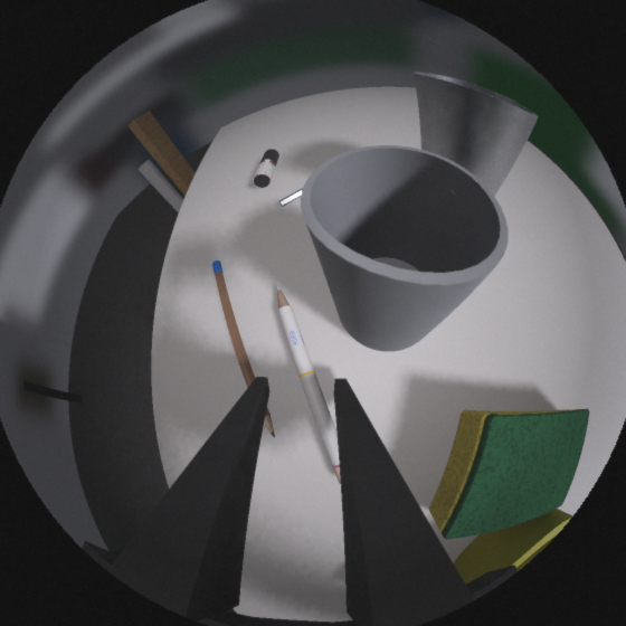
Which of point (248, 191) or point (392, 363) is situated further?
point (248, 191)

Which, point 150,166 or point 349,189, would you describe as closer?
point 349,189

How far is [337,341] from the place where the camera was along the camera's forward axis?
123 millimetres

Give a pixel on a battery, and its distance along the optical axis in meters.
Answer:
[266, 169], 0.187 meters

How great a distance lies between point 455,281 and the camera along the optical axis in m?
0.037

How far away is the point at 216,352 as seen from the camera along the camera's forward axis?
0.460ft

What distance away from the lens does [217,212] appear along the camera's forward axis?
207 mm

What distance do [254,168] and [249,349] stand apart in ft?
0.823

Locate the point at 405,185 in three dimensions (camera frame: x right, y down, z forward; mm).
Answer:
(42, -58, 74)

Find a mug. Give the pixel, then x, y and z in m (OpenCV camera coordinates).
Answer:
(400, 230), at (0.050, -0.047, 0.103)

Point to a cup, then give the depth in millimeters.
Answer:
[461, 145], 66 millimeters

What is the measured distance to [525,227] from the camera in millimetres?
113

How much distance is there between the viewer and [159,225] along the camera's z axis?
1.738 meters

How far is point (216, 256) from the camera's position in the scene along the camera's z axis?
17.7 cm

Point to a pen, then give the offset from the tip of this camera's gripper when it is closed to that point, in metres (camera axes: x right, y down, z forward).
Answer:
(310, 381), offset (0.005, -0.002, 0.000)

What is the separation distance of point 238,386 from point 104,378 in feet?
7.646

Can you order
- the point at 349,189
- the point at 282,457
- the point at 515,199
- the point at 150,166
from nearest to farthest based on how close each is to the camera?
1. the point at 349,189
2. the point at 282,457
3. the point at 515,199
4. the point at 150,166

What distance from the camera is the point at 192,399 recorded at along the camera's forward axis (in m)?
0.131

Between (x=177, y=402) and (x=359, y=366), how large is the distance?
0.148 m

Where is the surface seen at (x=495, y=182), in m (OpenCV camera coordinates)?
(0.119, -0.085, 0.076)

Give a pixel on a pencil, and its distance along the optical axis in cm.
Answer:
(237, 335), 13.4 cm

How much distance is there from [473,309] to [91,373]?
3026 millimetres
